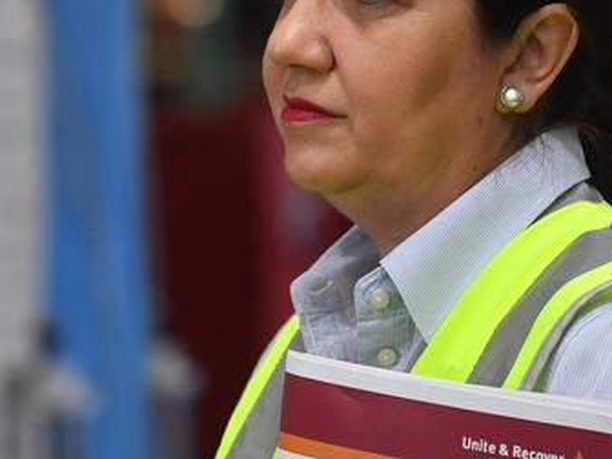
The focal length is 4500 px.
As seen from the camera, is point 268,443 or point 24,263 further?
point 24,263

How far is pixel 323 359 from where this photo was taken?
126 inches

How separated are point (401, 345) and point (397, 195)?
0.40 ft

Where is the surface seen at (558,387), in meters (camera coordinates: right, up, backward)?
(0.18, -0.11, -3.17)

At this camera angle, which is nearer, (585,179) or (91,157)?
(585,179)

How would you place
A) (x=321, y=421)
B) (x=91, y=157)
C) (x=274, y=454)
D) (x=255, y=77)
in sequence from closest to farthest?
(x=321, y=421), (x=274, y=454), (x=91, y=157), (x=255, y=77)

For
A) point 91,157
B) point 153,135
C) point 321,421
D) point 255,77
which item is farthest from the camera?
point 255,77

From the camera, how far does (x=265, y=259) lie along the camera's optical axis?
1344cm

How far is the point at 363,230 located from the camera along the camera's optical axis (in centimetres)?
380

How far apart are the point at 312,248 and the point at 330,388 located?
1004 centimetres

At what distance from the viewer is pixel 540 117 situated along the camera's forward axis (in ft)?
11.8

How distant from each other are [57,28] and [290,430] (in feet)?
26.6

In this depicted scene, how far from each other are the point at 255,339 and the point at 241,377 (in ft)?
0.82

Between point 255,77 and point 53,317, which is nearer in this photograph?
point 53,317

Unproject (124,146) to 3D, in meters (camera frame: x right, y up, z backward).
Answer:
(-0.45, 0.21, -11.18)

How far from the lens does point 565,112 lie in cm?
363

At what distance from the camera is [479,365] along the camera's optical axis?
129 inches

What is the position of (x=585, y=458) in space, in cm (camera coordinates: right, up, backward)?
(19, -15, -301)

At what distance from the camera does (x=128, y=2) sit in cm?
1119

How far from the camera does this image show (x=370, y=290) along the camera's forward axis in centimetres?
356

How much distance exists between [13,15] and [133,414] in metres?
1.05

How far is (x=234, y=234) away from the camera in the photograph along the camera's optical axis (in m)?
13.6

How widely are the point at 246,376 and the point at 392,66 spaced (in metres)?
10.3
